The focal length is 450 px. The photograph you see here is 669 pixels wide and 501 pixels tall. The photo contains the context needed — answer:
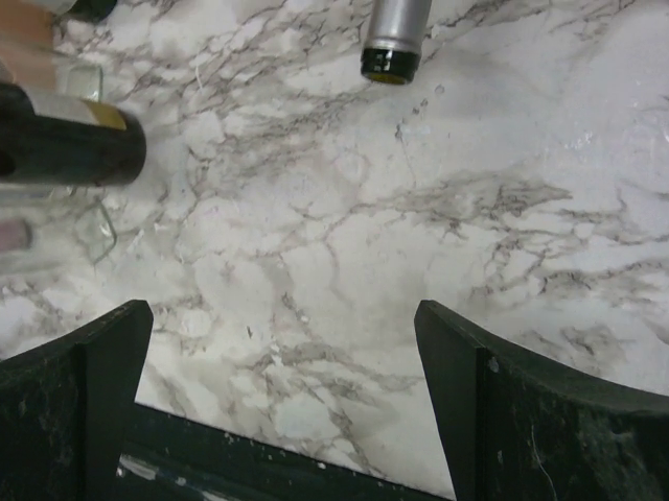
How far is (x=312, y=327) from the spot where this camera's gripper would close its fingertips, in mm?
201

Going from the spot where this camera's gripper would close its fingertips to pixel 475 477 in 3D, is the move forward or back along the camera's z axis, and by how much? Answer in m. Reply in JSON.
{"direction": "back", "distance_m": 0.043}

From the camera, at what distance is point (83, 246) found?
447mm

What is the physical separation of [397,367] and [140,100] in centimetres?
31.9

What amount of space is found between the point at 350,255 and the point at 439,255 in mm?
62

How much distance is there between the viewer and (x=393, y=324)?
1.048 ft

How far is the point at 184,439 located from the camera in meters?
0.411

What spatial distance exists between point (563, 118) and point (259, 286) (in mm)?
237

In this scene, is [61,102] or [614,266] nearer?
[614,266]

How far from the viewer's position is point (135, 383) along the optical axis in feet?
0.429

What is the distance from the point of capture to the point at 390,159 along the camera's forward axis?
1.018 feet

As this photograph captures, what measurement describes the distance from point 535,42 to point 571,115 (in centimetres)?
4.7

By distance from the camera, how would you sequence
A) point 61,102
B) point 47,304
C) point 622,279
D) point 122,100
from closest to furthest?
point 622,279
point 61,102
point 122,100
point 47,304

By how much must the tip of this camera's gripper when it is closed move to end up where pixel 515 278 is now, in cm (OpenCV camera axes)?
(12.7, -0.3, 13.7)

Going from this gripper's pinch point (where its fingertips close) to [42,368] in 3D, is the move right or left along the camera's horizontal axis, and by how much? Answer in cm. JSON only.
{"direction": "left", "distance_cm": 4.1}

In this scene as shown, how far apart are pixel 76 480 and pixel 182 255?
1.023 ft

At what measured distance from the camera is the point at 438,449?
0.314 meters

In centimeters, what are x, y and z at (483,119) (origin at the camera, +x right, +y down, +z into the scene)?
(9.0, -8.0, 28.5)

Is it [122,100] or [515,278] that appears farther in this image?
[122,100]

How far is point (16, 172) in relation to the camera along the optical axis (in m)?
0.308

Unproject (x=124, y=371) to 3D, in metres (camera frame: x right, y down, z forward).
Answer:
(-0.059, 0.034, 0.123)

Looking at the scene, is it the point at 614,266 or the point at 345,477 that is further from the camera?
the point at 345,477

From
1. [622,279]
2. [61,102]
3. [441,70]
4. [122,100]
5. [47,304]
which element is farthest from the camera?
[47,304]

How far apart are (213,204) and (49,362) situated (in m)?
0.296

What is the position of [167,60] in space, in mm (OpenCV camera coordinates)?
(-144, -165, 381)

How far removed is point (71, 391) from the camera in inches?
3.67

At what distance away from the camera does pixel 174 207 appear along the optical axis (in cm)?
39.2
